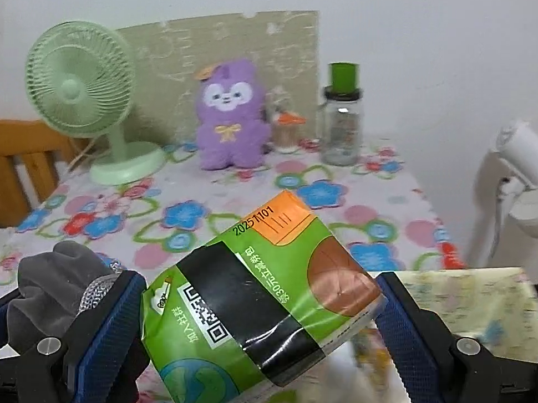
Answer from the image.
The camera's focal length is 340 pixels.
If a sorter got both items wrong, which would it have put in the 'small' bin: the green tissue pack or the purple plush toy? Answer: The purple plush toy
Turning the picture a quarter turn counterclockwise, is the purple plush toy then below or above the green desk fan? Answer: Above
Tapping the purple plush toy on its left side as the camera sees it: will that move the purple plush toy away from the green desk fan? Answer: Yes
Flicking between left and right images of a stereo camera here, which would appear to jump less: the green tissue pack or the green desk fan? Answer: The green desk fan
If held right in front of the wrist camera, which would block less of the view, the green tissue pack or the purple plush toy? Answer: The green tissue pack
By the rule that equal-sized things look smaller with distance, which of two equal-sized objects at these positions would seem largest, the green tissue pack or the green desk fan? Answer: The green tissue pack
